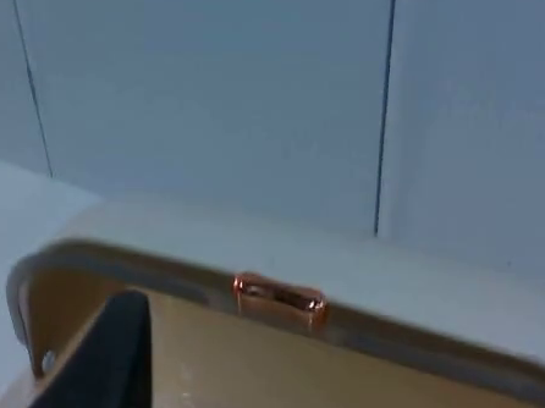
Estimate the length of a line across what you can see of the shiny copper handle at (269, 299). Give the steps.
True span ≈ 4.7 cm
Edge pixels: (233, 290), (325, 313)
Span in the image = √((325 - 233)² + (313 - 290)²) = 95 px
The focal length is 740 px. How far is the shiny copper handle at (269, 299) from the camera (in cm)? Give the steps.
Distance from the camera = focal length × true span / span in the image = 740 × 4.7 / 95 = 36.6 cm
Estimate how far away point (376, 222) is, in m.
0.645
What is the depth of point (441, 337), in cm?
32.7
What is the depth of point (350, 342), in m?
0.349
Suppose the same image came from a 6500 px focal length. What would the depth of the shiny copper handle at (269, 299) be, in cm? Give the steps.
Distance from the camera = focal length × true span / span in the image = 6500 × 4.7 / 95 = 321.6 cm
